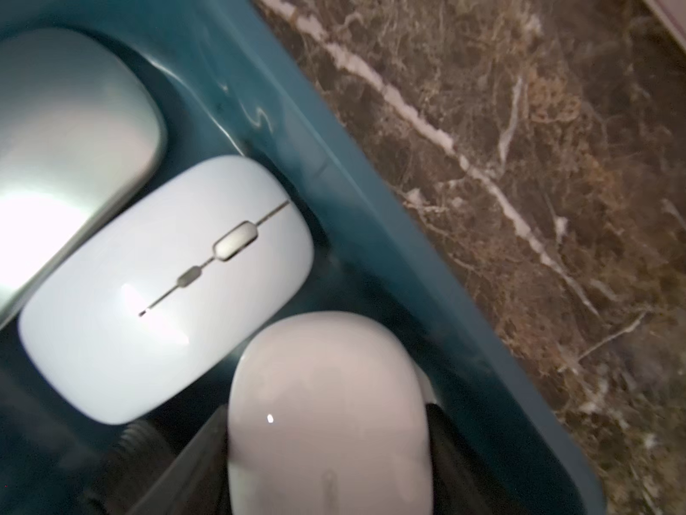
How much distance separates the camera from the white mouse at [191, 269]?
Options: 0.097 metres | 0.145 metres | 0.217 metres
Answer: 0.097 metres
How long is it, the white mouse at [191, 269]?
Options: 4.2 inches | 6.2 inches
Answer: 4.2 inches
